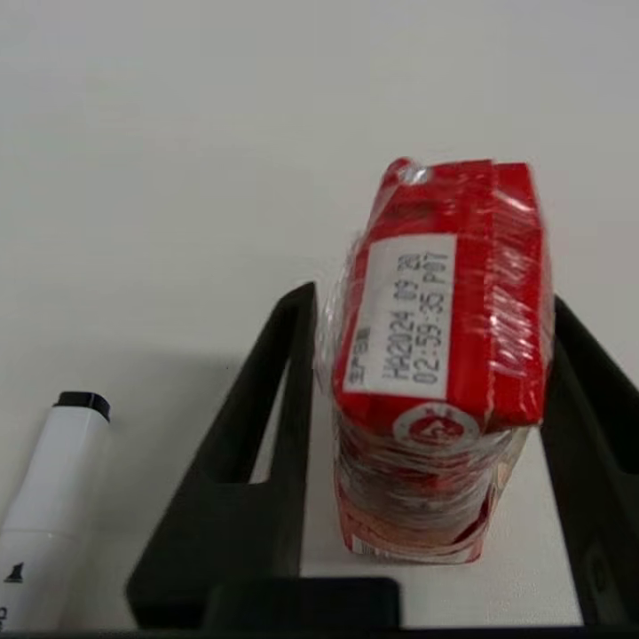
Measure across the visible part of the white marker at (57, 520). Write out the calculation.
Real span ≈ 1.9 cm
Edges: (10, 503), (90, 532)
Span in pixels = √((90 − 10)² + (532 − 503)²) = 85 px
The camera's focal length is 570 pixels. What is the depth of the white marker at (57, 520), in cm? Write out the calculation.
Distance = focal length × real span / span in pixels = 570 × 1.9 / 85 = 12.7 cm
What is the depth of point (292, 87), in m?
0.247
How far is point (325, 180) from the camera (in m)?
0.215
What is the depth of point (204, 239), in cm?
19.7
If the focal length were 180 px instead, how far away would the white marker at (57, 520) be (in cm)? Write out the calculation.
Distance = focal length × real span / span in pixels = 180 × 1.9 / 85 = 4.0 cm
